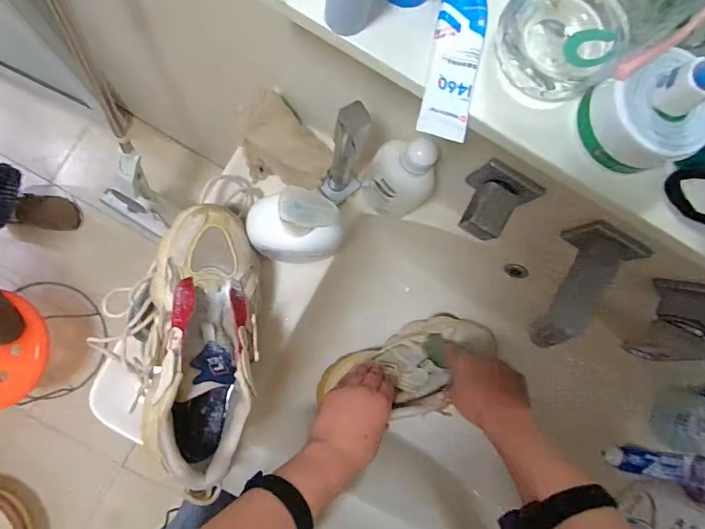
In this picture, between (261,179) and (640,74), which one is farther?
(261,179)

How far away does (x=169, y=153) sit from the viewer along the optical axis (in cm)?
127.1

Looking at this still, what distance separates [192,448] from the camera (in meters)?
0.444

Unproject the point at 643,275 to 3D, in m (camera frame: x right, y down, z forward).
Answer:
(0.319, 0.014, 0.497)

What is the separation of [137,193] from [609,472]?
96.6cm

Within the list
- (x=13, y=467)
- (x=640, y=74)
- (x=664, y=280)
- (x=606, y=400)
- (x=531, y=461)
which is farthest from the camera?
(x=13, y=467)

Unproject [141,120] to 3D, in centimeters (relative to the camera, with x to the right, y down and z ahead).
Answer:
(-61.9, -42.0, 122.7)

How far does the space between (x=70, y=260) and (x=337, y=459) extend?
115.5cm

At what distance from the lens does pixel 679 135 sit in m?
0.264

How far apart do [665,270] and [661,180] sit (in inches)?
8.37

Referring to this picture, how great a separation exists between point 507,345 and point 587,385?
0.113 m

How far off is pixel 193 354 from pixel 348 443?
0.632ft

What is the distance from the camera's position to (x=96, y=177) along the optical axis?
120.3 centimetres

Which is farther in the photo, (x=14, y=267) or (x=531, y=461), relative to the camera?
(x=14, y=267)

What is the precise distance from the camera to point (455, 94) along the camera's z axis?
282 millimetres

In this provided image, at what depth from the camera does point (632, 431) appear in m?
0.595

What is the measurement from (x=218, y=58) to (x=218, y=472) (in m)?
0.787

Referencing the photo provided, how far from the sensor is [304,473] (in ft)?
1.287

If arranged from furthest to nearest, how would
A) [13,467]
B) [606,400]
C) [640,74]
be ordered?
[13,467]
[606,400]
[640,74]

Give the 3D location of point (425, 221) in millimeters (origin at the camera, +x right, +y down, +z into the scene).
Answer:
(93, -55, 566)

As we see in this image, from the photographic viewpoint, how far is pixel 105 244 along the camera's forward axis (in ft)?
4.077

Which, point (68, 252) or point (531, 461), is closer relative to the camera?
point (531, 461)

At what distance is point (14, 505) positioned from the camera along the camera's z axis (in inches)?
43.89
